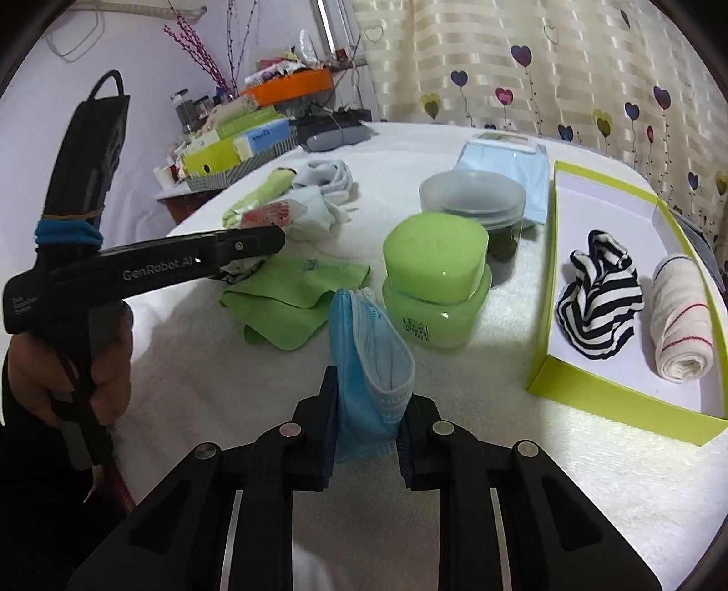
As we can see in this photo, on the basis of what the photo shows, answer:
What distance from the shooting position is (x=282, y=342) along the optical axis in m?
0.171

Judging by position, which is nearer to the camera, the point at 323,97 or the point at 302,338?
the point at 302,338

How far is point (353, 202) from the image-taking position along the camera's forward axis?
0.297 m

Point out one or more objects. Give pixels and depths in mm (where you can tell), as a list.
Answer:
- rolled cloth [680,328]
- striped sock [596,305]: 105 mm
- green cloth [291,300]: 190 mm

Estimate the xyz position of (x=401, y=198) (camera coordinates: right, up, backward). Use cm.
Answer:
(4.2, 11.3, -28.2)

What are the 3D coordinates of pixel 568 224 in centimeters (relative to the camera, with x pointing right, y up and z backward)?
(19.4, 7.5, -20.1)

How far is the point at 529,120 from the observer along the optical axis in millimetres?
516

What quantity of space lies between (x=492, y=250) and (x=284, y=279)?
15.0 centimetres

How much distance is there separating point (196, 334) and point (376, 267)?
0.154 m

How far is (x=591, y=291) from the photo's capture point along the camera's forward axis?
11.1cm

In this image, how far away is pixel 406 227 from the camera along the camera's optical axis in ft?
0.439

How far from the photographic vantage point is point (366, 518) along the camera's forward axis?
0.315 ft

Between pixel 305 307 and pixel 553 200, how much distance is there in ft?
0.745

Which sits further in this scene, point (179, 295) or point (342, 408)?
point (179, 295)

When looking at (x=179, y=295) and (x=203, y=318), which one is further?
(x=179, y=295)

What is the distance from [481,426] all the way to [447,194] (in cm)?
13.1

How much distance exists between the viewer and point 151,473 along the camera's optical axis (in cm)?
11.8

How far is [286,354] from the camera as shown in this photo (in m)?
0.169
